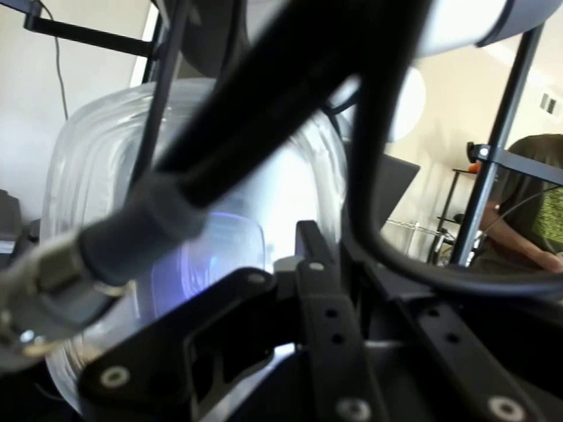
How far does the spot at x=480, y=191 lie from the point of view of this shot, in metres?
0.800 metres, roughly.
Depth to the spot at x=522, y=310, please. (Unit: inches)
The depth is 4.3 inches.
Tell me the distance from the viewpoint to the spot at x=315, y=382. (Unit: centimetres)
Somewhere near 7.5 centimetres.
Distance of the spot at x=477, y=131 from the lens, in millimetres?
3801 millimetres from the camera.
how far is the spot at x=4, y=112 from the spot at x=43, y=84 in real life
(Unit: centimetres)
18.9 centimetres or so.
